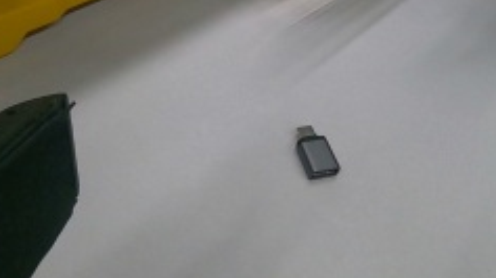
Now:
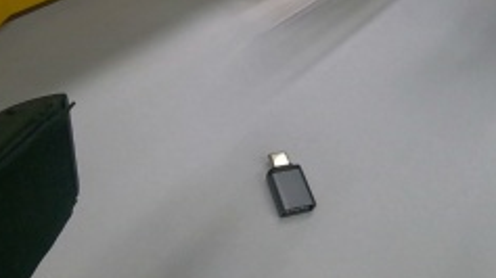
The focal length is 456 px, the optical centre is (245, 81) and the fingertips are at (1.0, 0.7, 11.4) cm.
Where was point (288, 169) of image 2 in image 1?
[315, 139]
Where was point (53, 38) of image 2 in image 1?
[103, 30]
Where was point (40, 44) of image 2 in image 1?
[92, 35]
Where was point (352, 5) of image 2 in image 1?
[365, 4]
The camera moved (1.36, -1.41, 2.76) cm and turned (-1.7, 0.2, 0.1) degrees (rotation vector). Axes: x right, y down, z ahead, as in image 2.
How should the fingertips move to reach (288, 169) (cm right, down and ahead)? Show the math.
Match in image 1: (315, 139)
Lens distortion: small
Without the rotation = (315, 139) rotated by (1.7, -0.2, -0.1) degrees = (313, 125)
Parallax in y = 125 - 169 = -44 px
Pixels from centre = 125 - 81 = 44 px
Depth = (focal length * move down - pixels from centre * move ahead) / parallax = (456 * (-1.41) - 44 * 2.76) / (-44) = (-642.96 - 121.44) / (-44) = -764.4 / (-44) = 17.4 cm
Right of the camera = (x - centre x) * depth / focal length = (288 - 245) * 17.4 / 456 = 1.6 cm
Down from the camera = (y - centre y) * depth / focal length = (169 - 81) * 17.4 / 456 = 3.4 cm
Offset = (right, down, depth) - fingertips = (1.6, 3.4, 17.4) - (1.0, 0.7, 11.4) = (0.6, 2.7, 6.0) cm
Would closing now pinch that exact spot? no
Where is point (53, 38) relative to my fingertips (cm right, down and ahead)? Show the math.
Match in image 1: (103, 30)
Lens distortion: small
Without the rotation = (103, 30) rotated by (1.7, -0.2, -0.1) degrees = (101, 16)
Parallax in x = 101 - 53 = 48 px
Pixels from centre = 101 - 245 = -144 px
Depth = (focal length * move right - pixels from centre * move ahead) / parallax = (456 * 1.36 - (-144) * 2.76) / 48 = (620.16 - (-397.44)) / 48 = 1017.6 / 48 = 21.2 cm
Right of the camera = (x - centre x) * depth / focal length = (53 - 245) * 21.2 / 456 = -8.9 cm
Down from the camera = (y - centre y) * depth / focal length = (38 - 81) * 21.2 / 456 = -2.0 cm
Offset = (right, down, depth) - fingertips = (-8.9, -2.0, 21.2) - (1.0, 0.7, 11.4) = (-9.9, -2.7, 9.8) cm
Would closing now pinch that exact spot? no
